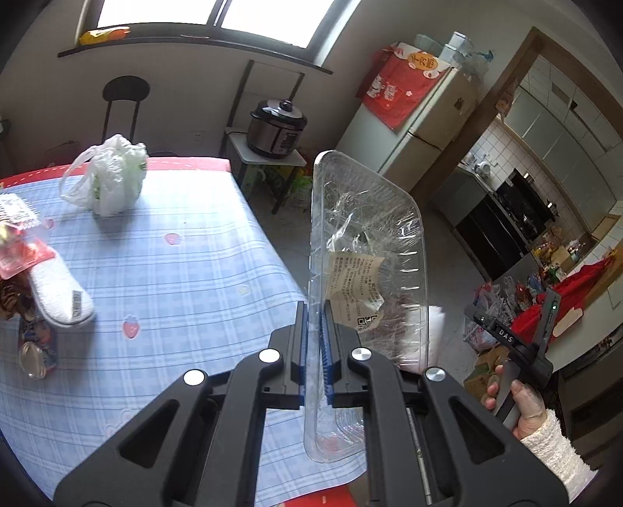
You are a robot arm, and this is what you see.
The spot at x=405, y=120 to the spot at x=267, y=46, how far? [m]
About 0.924 metres.
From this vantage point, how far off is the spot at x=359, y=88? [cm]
About 135.9 centimetres.
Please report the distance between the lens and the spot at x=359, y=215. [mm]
About 166 millimetres.
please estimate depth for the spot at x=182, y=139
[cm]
About 112.9 centimetres.
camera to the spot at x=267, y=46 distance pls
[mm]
About 995 millimetres.
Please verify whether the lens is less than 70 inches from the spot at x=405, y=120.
Yes.
